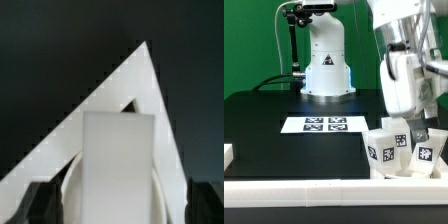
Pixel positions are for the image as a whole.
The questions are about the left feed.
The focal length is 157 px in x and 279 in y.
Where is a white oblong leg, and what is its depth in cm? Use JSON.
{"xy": [118, 160], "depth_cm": 10.1}
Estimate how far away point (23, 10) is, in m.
0.16
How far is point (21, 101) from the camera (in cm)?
16.3
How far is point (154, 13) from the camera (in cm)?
16.6
